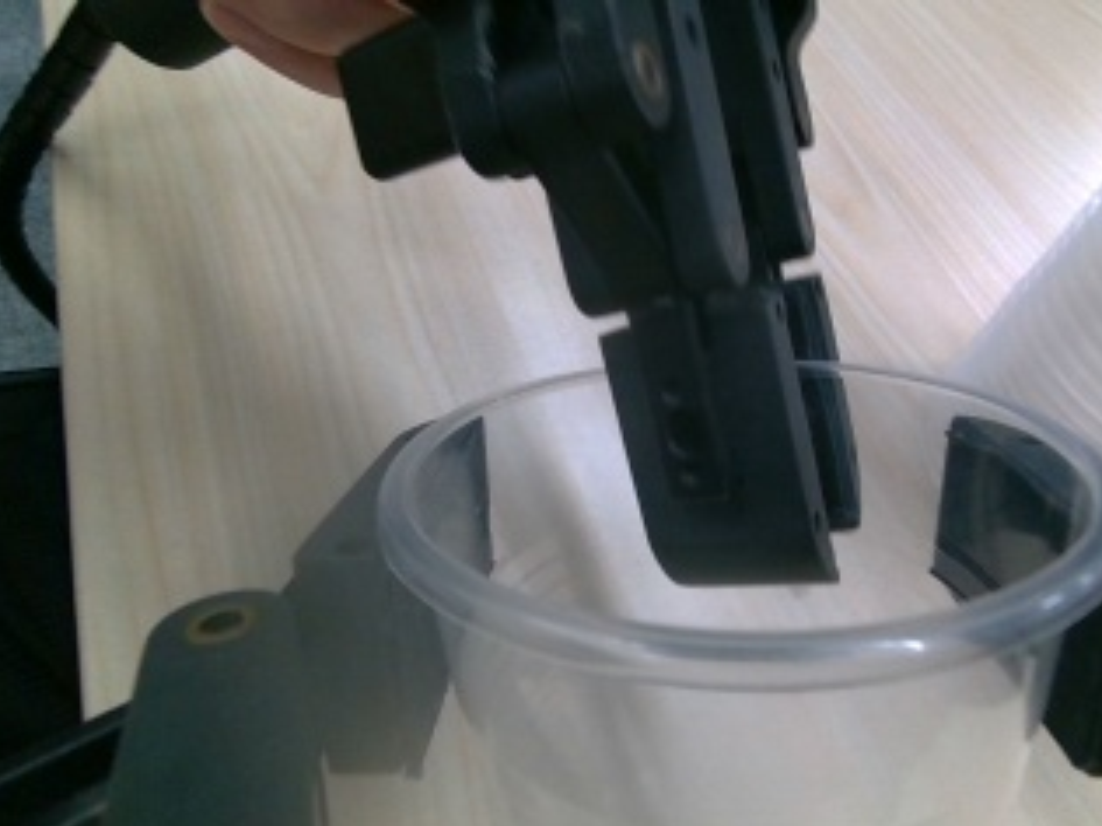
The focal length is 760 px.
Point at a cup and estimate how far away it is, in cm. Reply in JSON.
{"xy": [771, 712], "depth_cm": 6.5}
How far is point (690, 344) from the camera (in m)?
0.093
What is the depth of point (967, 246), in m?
0.283
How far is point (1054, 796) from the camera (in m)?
0.174
